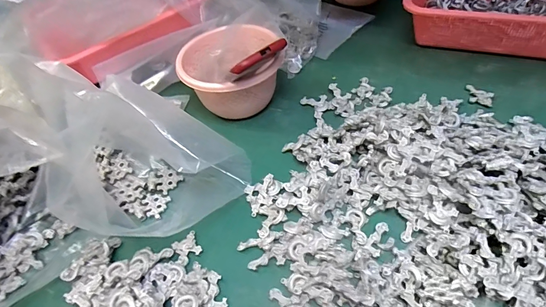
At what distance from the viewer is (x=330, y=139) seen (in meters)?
0.467

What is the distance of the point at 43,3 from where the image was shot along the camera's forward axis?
497 mm

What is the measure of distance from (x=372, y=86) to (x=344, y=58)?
9.7 centimetres

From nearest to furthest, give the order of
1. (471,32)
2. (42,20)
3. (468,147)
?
(468,147) < (42,20) < (471,32)

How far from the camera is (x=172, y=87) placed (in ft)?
1.955

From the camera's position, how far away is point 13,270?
0.401 m

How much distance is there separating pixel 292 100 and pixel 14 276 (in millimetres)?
421

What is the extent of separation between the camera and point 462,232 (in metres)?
0.347

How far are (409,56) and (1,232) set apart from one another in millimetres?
636

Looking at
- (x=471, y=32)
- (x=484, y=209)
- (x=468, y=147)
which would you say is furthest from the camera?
(x=471, y=32)

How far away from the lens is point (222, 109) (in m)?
0.514

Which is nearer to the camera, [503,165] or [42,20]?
[503,165]

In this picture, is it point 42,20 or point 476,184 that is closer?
point 476,184

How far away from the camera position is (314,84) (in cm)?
56.9

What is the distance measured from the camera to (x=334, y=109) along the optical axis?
514 mm

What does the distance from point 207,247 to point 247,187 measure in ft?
0.283

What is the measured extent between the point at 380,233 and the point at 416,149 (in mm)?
108

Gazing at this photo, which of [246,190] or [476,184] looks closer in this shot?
[476,184]

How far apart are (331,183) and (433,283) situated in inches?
5.57

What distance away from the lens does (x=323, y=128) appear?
48.5 centimetres

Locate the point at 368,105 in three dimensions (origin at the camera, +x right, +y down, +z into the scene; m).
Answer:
(0.140, -0.071, 0.519)

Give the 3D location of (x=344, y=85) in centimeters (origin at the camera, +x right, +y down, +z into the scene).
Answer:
(11.0, -10.5, 54.7)

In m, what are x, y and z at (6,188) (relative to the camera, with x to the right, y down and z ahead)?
(-0.325, 0.043, 0.432)
